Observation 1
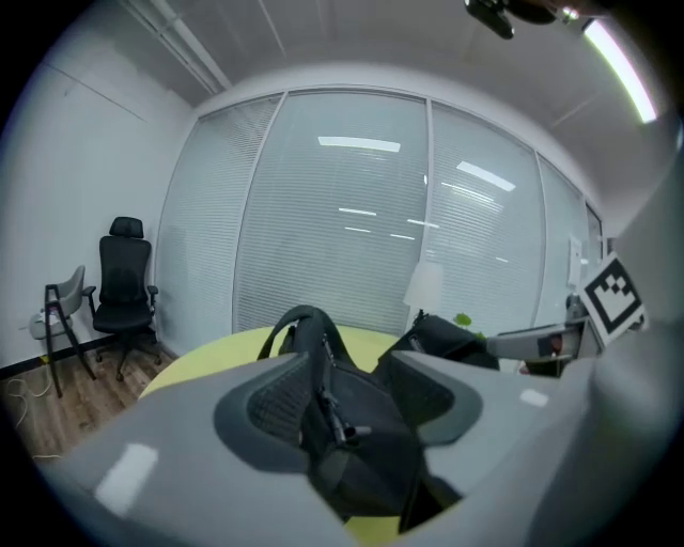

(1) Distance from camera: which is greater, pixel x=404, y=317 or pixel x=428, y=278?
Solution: Pixel x=404, y=317.
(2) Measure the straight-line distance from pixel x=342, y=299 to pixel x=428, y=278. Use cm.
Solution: ~46.0 centimetres.
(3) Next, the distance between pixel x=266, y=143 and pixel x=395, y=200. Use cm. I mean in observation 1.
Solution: ~96.7 centimetres.
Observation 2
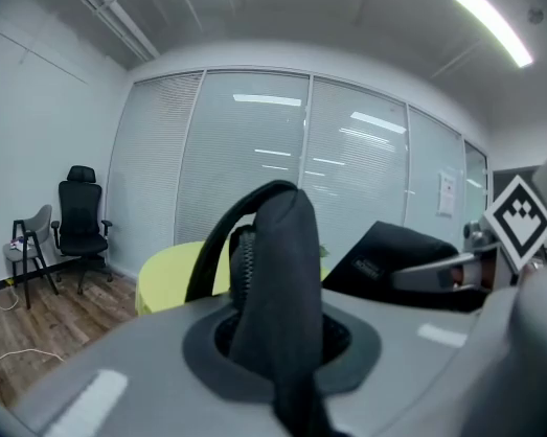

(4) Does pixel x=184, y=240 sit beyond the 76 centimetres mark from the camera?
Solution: Yes.
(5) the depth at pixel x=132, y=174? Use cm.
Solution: ~131.3 centimetres.
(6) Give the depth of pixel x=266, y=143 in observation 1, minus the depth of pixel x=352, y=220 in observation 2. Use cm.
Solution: -46.3 centimetres.
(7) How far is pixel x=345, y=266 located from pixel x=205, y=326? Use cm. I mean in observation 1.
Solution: ~112.5 centimetres.
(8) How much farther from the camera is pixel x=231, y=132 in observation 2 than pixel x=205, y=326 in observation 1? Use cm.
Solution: 32.2 centimetres.
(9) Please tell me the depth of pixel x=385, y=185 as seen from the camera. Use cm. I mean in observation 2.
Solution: ~131.3 centimetres.
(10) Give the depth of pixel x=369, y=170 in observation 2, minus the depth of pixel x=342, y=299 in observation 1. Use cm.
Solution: 43.2 centimetres.
